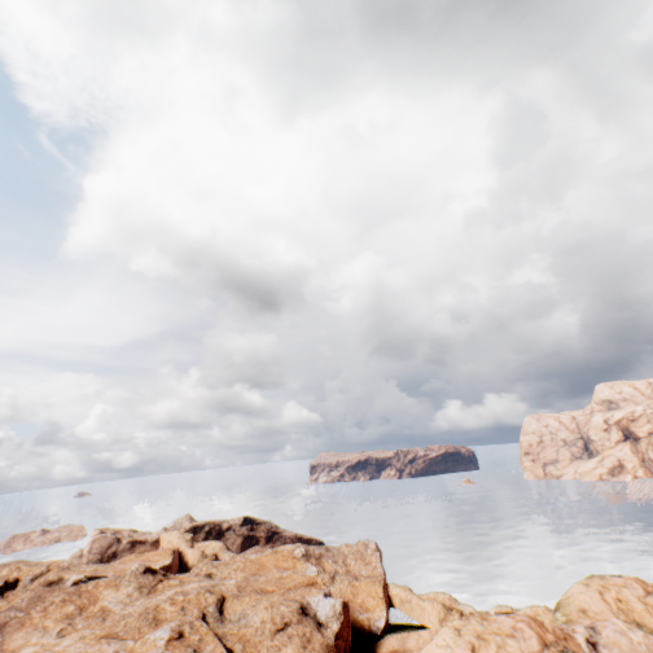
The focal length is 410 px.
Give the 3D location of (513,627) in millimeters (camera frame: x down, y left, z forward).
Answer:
(20467, -12467, 28875)

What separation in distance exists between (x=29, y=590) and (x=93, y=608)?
44.5ft

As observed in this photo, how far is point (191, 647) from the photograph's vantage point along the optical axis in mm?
34400

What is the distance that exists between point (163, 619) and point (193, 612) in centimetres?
266

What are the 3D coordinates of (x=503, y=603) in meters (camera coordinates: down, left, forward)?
(42.75, -26.75, 65.46)

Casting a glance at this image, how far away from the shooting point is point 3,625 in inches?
1627

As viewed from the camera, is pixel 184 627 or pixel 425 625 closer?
pixel 184 627

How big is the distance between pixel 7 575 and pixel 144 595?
27519 millimetres

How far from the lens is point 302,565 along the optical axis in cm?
5413

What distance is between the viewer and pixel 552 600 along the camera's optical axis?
213 ft

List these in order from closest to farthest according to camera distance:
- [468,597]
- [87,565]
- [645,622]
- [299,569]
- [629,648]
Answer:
1. [629,648]
2. [645,622]
3. [299,569]
4. [468,597]
5. [87,565]

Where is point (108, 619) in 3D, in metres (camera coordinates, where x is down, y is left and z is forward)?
(31.55, 23.37, 44.12)

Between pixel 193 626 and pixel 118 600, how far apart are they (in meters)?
18.9

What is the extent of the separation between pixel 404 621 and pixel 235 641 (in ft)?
115

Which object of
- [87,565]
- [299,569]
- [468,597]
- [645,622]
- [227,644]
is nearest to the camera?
[227,644]

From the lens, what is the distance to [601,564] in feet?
258

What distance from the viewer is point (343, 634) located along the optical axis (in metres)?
37.0

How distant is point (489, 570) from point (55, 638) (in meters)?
70.8

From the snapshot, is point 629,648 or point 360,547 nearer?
point 629,648

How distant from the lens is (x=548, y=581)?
72.6 metres

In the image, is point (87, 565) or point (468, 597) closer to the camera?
point (468, 597)

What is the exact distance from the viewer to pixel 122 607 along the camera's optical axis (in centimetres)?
4783

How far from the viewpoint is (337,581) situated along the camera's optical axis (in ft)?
214
